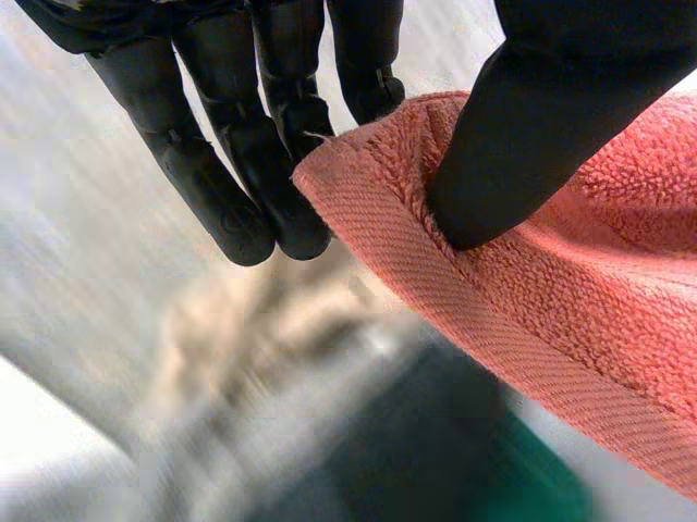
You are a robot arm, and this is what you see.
Prompt: Is the spot at pixel (328, 340) more than 900 mm from where the picture was taken?
Response: No

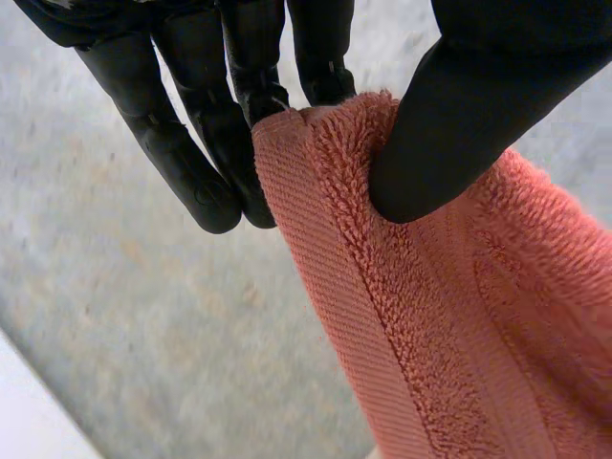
Prompt: Is the spot at pixel (77, 236) more than 1400 mm from where the picture was taken?
Response: No

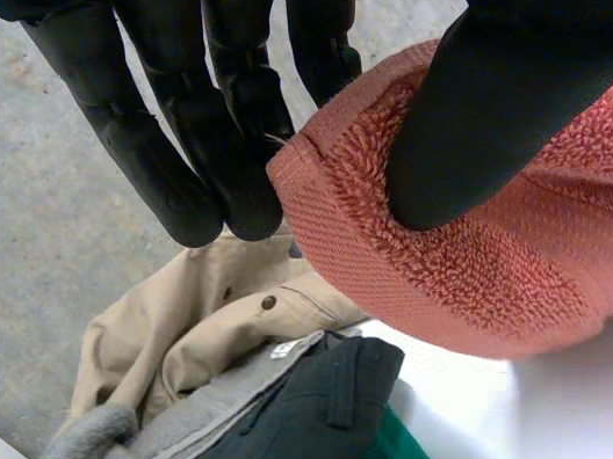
Prompt: Is the grey garment seen at (192, 429) more than 100 mm from where the picture was taken?
Response: Yes

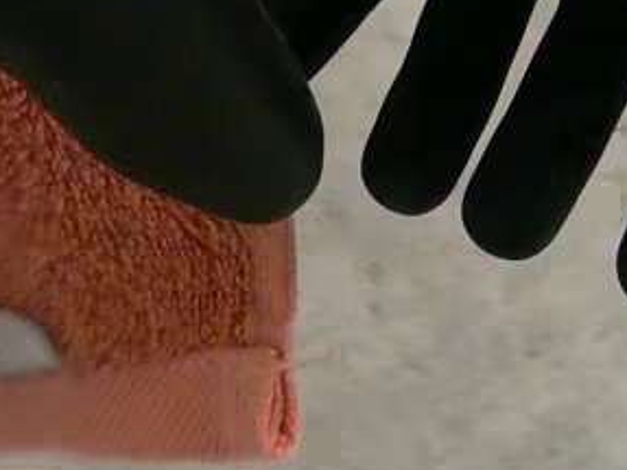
Prompt: Is the spot at pixel (355, 116) more than 290 mm from where the picture was taken?
Response: Yes

